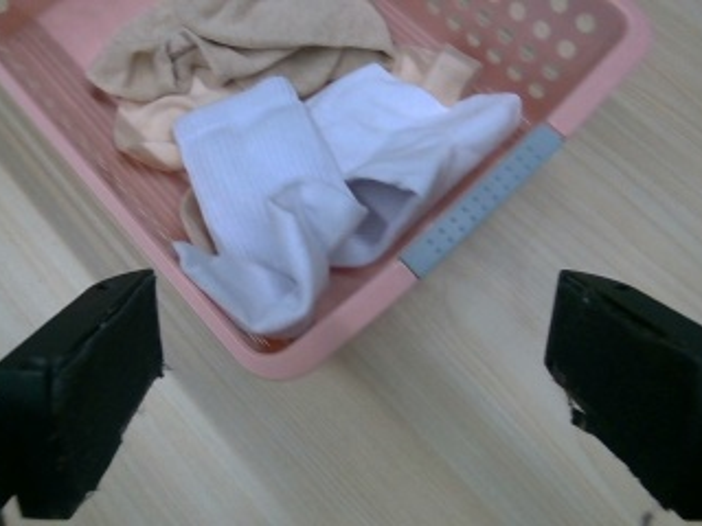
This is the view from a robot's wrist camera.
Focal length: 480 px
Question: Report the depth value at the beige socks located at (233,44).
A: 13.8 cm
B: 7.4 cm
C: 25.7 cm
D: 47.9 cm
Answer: C

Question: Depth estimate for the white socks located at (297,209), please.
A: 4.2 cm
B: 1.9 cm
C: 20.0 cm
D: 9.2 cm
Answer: C

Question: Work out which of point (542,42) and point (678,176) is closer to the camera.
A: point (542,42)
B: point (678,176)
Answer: A

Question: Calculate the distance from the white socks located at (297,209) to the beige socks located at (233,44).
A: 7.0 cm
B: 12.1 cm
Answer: B

